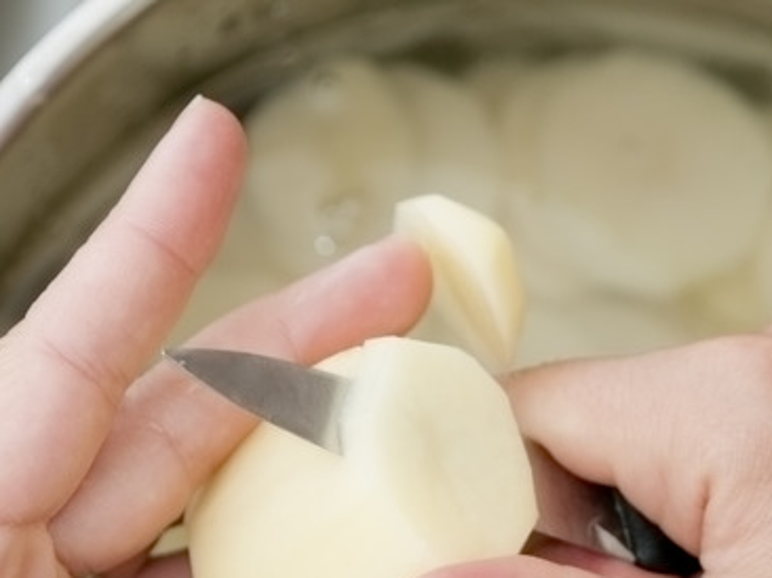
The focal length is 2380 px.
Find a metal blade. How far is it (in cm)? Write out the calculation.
Location: (273, 391)
Opposite edges: (165, 351), (338, 418)
Size in pixels = sqrt((338 - 165)^2 + (418 - 351)^2) = 186 px
Actual size ≈ 2.8 cm
Depth = focal length * actual size / size in pixels = 2380 * 2.8 / 186 = 35.8 cm
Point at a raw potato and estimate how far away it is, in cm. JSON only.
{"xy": [361, 507], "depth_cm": 35.4}
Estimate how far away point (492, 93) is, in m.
0.497
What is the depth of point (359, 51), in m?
0.483
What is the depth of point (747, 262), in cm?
48.8
